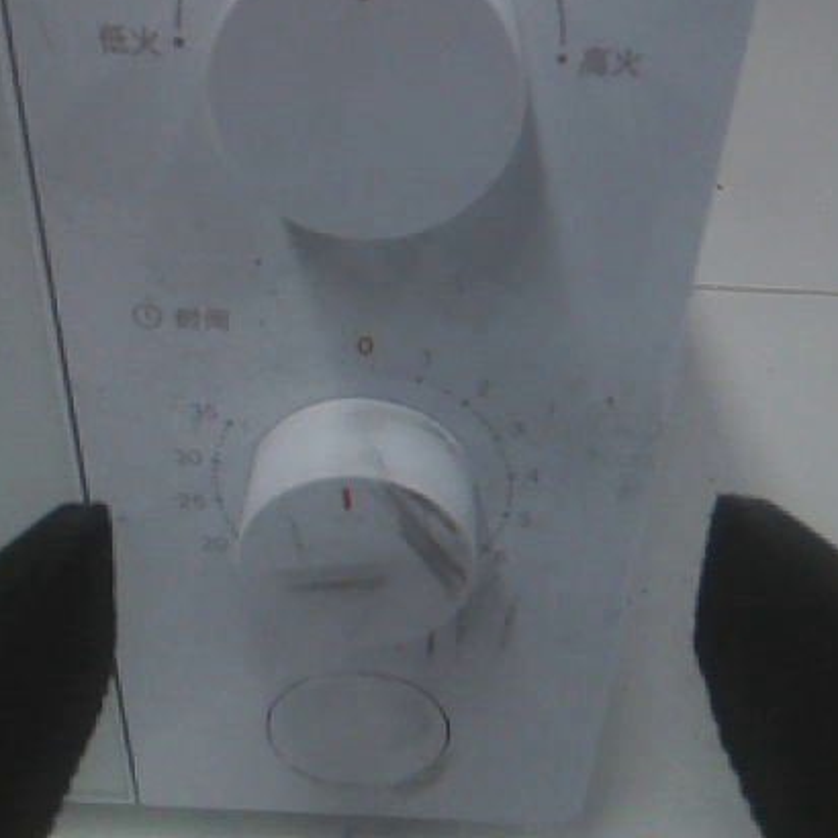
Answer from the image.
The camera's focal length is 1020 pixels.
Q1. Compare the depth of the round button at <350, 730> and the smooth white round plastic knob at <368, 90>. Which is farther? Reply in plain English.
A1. Between the round button at <350, 730> and the smooth white round plastic knob at <368, 90>, the one lying at greater depth is the round button.

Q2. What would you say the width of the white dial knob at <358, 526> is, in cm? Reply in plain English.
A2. A grasp on the white dial knob at <358, 526> requires a jaw opening of about 3.5 centimeters.

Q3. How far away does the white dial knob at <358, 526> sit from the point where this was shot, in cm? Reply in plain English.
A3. From the lens, the white dial knob at <358, 526> is about 15.0 centimeters away.

